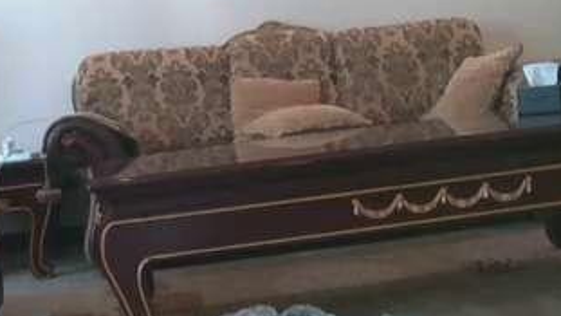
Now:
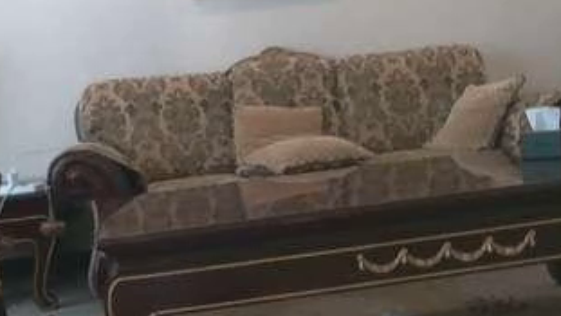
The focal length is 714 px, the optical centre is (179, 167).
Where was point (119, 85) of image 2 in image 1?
[116, 57]
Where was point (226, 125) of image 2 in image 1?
[223, 97]
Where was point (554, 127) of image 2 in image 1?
[552, 81]
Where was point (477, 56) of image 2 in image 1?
[474, 29]
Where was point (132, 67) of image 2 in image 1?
[129, 40]
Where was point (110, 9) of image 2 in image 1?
out of view
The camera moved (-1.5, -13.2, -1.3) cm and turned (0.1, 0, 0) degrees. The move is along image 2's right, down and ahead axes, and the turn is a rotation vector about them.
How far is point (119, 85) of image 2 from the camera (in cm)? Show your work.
In image 1: (116, 57)
Lens distortion: small
With the camera's turn undone = (116, 57) rotated by (-0.1, 0, 0) degrees = (116, 58)
Parallax in y = 58 - 85 = -27 px
Pixels from centre = 58 - 167 = -109 px
Depth = (focal length · move down - pixels from centre · move ahead) / parallax = (714 · (-13.2) - (-109) · (-1.3)) / (-27) = (-9424.8 - 141.7) / (-27) = -9566.5 / (-27) = 354.3 cm
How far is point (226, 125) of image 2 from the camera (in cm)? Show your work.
In image 1: (223, 97)
Lens distortion: small
With the camera's turn undone = (223, 97) rotated by (-0.1, 0, 0) degrees = (223, 98)
Parallax in y = 98 - 125 = -27 px
Pixels from centre = 98 - 167 = -69 px
Depth = (focal length · move down - pixels from centre · move ahead) / parallax = (714 · (-13.2) - (-69) · (-1.3)) / (-27) = (-9424.8 - 89.7) / (-27) = -9514.5 / (-27) = 352.4 cm
